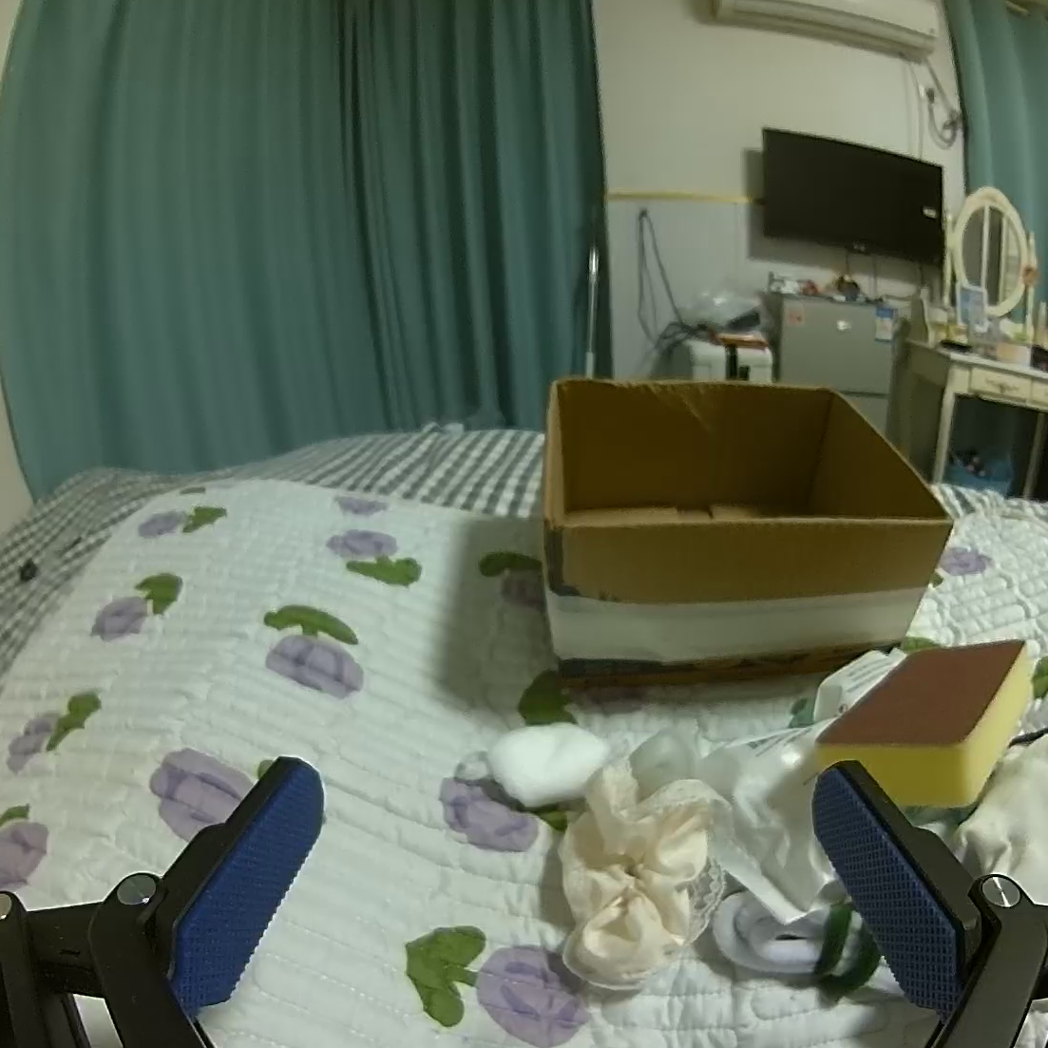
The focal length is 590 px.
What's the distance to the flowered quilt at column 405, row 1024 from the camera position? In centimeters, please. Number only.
15.0
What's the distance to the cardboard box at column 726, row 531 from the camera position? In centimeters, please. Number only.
26.2
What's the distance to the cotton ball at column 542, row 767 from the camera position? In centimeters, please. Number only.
26.4
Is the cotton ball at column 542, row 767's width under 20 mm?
No
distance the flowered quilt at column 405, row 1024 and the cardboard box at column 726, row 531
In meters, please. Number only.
0.241
